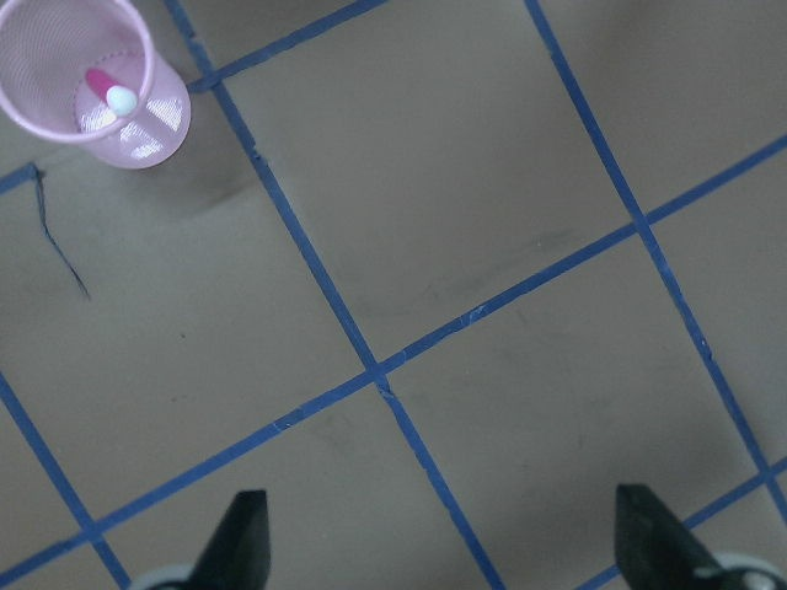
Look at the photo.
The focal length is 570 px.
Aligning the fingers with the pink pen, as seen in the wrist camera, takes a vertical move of 5.7 inches up.
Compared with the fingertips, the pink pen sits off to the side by 6.2 inches to the left.
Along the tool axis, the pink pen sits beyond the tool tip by 6.0 inches.
